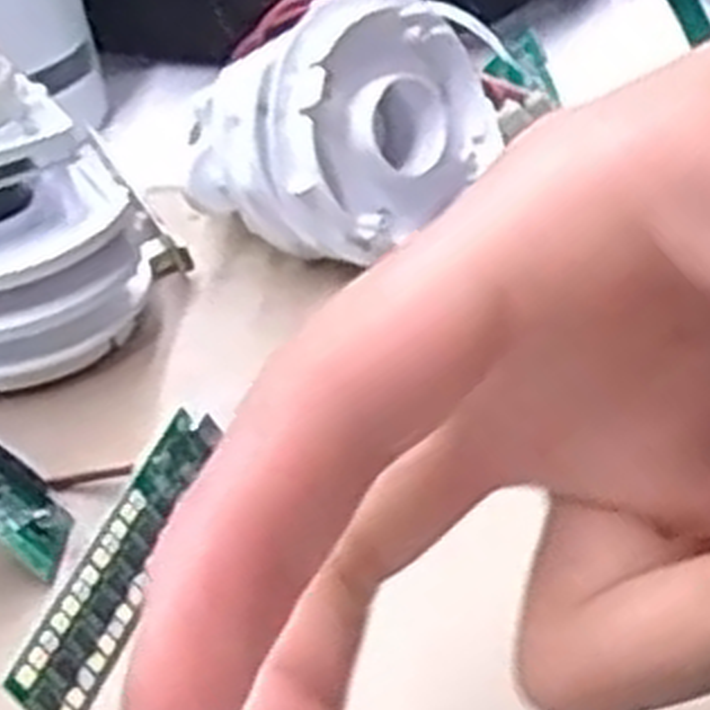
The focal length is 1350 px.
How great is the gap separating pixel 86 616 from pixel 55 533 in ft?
0.119

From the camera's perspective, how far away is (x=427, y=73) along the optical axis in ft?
1.184

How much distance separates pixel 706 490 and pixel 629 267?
4.1 centimetres

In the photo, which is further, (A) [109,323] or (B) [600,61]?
(B) [600,61]

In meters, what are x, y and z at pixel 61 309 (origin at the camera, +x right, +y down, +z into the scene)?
(-0.070, -0.011, 0.323)

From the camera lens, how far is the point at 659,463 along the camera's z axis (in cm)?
17.1

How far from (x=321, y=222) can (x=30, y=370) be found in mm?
81

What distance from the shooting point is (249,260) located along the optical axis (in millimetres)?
379

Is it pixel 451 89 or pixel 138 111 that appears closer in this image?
pixel 451 89

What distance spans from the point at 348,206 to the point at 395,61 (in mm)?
40

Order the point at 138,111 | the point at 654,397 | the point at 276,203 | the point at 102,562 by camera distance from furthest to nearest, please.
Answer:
the point at 138,111
the point at 276,203
the point at 102,562
the point at 654,397

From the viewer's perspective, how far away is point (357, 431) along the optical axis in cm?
14.1

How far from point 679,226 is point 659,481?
0.038 metres

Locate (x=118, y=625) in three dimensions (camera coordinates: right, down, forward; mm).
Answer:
(-46, 52, 259)

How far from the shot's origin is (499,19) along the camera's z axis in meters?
0.501

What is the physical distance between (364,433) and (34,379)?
0.208 meters

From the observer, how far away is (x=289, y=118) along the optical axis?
0.335 m

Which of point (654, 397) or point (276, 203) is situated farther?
point (276, 203)

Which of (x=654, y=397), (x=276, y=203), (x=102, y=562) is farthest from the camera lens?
(x=276, y=203)

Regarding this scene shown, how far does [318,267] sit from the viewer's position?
0.373 metres

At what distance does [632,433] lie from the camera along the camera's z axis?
6.64 inches

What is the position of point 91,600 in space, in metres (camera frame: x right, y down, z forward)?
(-0.050, 0.046, 0.254)

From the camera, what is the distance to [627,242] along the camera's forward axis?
5.87 inches
